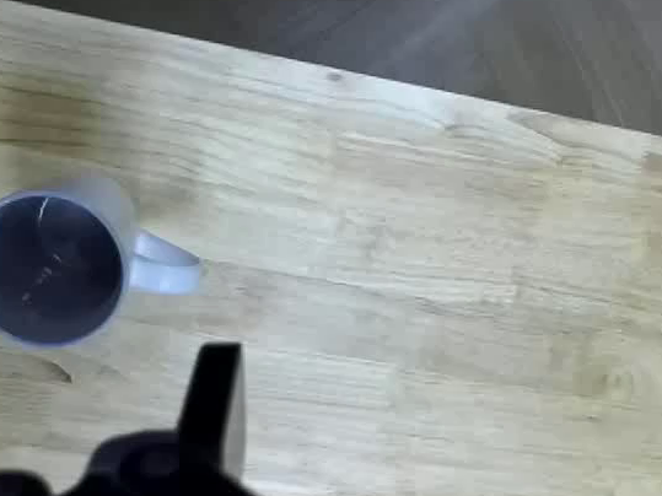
Looking at this photo, what's the depth of pixel 609,289? Answer in a sentence.
Its depth is about 629 mm.

Depth to pixel 4,348, please. Tell me briefly.
Looks like 598 mm.

i need the depth for pixel 607,249
Tell me briefly.
Around 622 mm.

Quick one: depth of pixel 606,287? Tell me briefly.
Somewhere near 629 mm.

Estimate the distance between the camera and pixel 117,1. Tell me briefly.
Looks like 1216 mm.

What is the distance between the camera and pixel 554,155? Answer in a sentence.
The depth is 603 mm.

Pixel 644,150 is how far from the camera? Tell me briefly.
Around 608 mm.

Measure the straight-line distance from pixel 607,249 to pixel 606,287. Tell me briefly.
27 mm or so.

